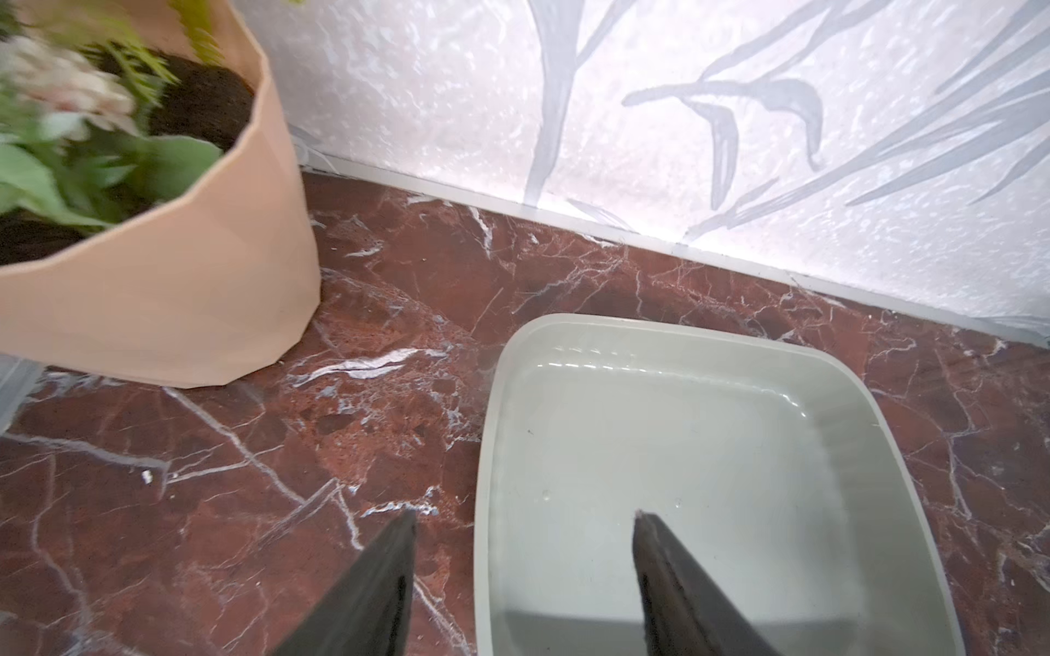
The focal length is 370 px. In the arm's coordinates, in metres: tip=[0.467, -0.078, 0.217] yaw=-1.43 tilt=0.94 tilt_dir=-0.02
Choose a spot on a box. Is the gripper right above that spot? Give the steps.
Box: at (682, 455)
Going straight down, the gripper lands at: (472, 524)
Error right in the image: about 0.193 m
Error up in the image: about 0.050 m
Image right, in the arm's axes = (cos(yaw), sin(yaw)) = (cos(-1.43), sin(-1.43)) = (0.140, -0.990)
Image up, in the arm's axes = (-sin(yaw), cos(yaw)) = (0.990, 0.140)
Move = error right * image right + error up * image up = 0.193 * (0.140, -0.990) + 0.050 * (0.990, 0.140) = (0.077, -0.184) m
Goal = tip + move = (0.467, -0.078) + (0.077, -0.184) = (0.544, -0.262) m
Distance to move = sqrt(0.077^2 + (-0.184)^2) = 0.199 m
Lined up (within 0.02 m)? 0.199 >= 0.02, so no
